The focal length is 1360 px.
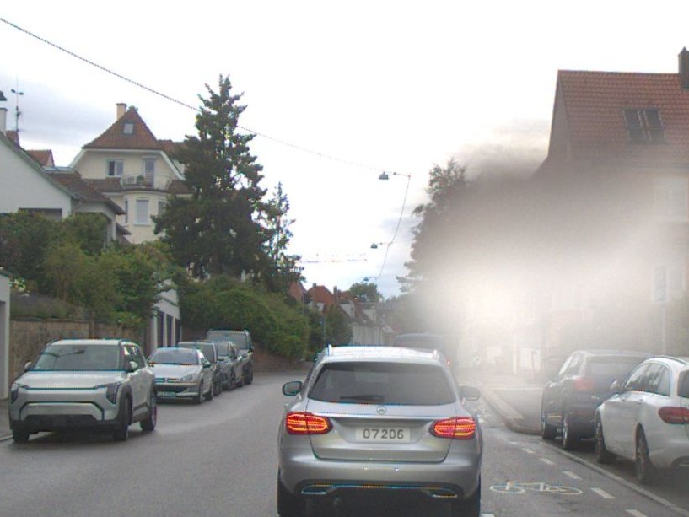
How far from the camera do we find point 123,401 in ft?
71.6

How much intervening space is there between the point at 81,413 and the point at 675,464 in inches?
399

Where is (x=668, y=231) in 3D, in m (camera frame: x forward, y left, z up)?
(54.50, -13.04, 1.03)

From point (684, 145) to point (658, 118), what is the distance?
199 centimetres

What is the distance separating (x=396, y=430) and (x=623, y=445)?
7.07m

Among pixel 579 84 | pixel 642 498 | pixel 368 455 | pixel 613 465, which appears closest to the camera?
pixel 368 455

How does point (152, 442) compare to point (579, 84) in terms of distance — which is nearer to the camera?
point (152, 442)

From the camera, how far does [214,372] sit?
122 ft

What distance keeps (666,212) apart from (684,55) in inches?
324

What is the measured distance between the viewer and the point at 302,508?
11.1 m

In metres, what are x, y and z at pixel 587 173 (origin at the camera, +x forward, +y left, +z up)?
(55.58, -9.93, 3.31)

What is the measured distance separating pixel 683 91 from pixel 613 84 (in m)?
3.01

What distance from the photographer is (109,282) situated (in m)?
46.0

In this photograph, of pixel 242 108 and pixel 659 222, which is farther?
pixel 242 108

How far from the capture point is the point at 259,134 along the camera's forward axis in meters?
74.9

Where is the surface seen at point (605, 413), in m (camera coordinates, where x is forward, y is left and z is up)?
(18.28, -3.55, -2.00)

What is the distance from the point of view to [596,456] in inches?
763

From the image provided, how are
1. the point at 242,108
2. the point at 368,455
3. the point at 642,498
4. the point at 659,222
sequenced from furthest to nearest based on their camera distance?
the point at 242,108
the point at 659,222
the point at 642,498
the point at 368,455

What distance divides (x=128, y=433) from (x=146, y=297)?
3117 centimetres

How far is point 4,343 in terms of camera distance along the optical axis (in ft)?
109

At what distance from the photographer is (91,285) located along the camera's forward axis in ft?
150

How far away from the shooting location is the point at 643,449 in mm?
15579

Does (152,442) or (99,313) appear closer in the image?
(152,442)
